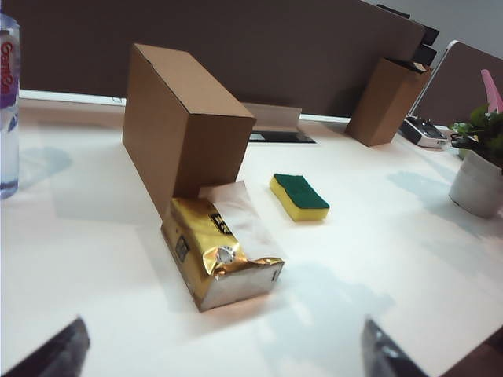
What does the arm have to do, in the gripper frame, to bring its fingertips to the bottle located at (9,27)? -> Left 23.2 cm, then up 5.0 cm, then forward 30.6 cm
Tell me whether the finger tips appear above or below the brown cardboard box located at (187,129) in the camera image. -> Below
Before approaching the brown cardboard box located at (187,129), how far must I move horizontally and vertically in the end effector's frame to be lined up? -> Left 7.6 cm, then down 6.0 cm
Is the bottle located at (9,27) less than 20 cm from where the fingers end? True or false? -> False
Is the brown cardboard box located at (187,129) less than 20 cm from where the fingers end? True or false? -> False
